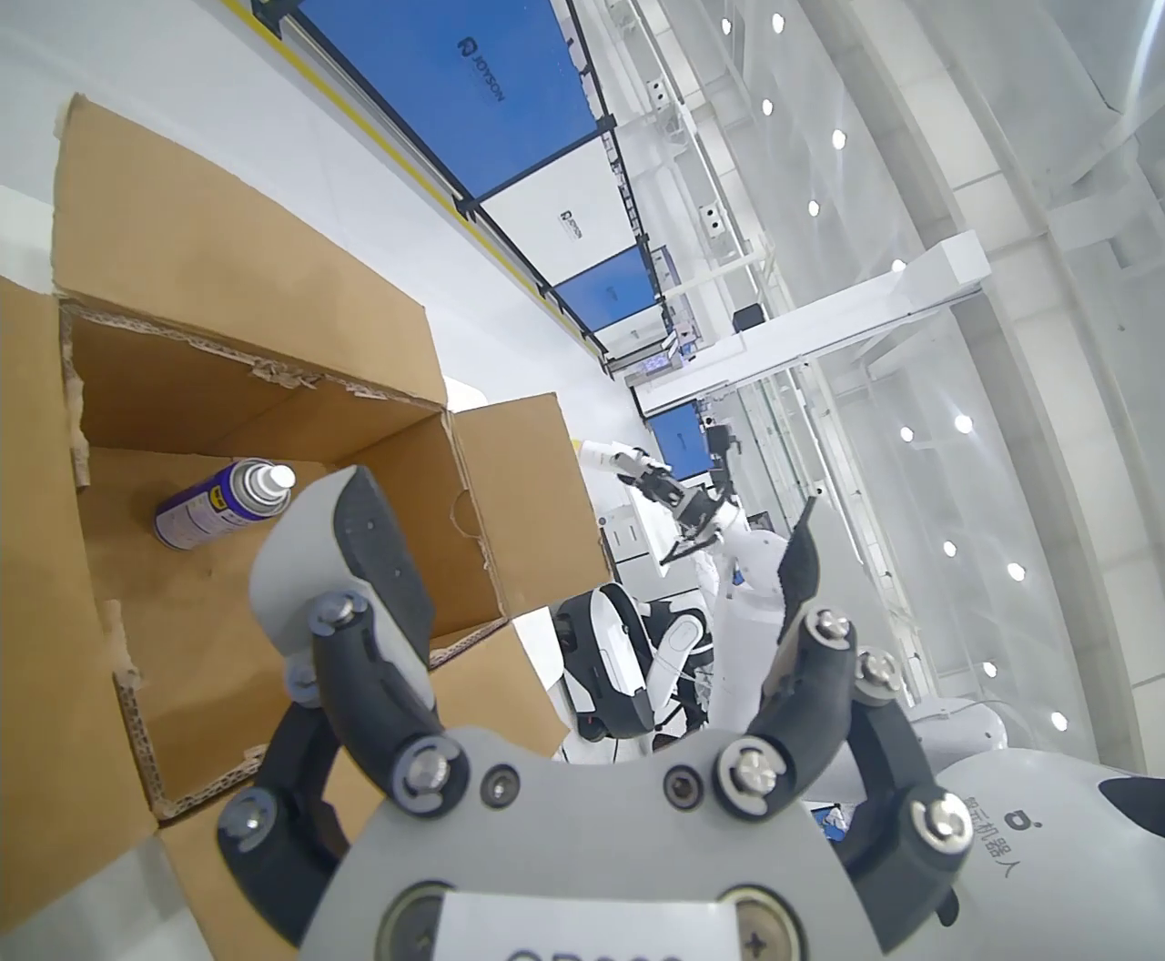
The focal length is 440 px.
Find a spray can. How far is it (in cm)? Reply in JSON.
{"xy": [217, 506], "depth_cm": 28.9}
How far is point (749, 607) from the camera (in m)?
0.545
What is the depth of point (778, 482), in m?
6.998
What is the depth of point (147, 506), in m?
0.308
